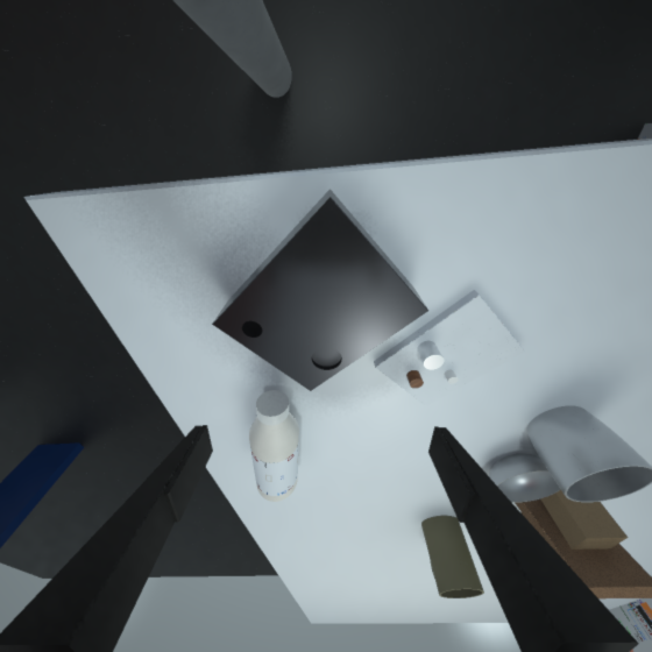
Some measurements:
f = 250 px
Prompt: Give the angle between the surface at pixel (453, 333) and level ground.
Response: 0 degrees

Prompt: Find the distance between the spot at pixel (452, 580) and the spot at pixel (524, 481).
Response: 7.4 inches

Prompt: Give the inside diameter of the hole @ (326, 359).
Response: 0.9 inches

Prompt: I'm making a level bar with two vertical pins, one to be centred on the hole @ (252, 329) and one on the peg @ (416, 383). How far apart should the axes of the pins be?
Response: 5.9 inches

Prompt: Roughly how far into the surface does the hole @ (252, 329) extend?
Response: 0.4 inches

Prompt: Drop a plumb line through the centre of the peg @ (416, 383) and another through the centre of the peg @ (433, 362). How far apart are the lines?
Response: 1.3 inches

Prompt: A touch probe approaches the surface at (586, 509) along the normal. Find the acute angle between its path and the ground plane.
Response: 0 degrees

